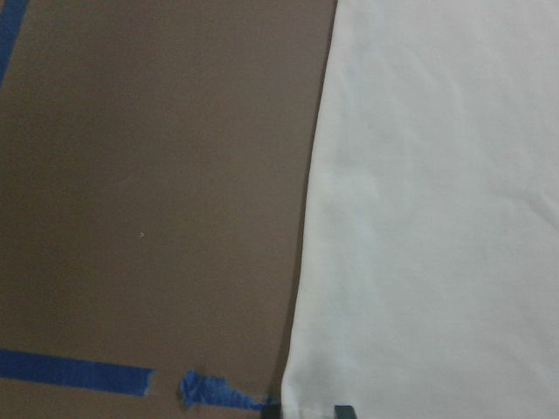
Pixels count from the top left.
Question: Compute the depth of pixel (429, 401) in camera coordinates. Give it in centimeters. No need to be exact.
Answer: roughly 16 cm

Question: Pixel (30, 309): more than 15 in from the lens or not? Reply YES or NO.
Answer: NO

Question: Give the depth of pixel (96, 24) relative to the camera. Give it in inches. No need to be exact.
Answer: roughly 7 in

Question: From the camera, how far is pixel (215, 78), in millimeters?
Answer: roughly 184 mm

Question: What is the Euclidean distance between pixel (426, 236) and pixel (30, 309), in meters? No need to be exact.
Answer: roughly 0.16 m

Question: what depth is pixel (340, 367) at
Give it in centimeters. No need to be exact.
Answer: roughly 16 cm

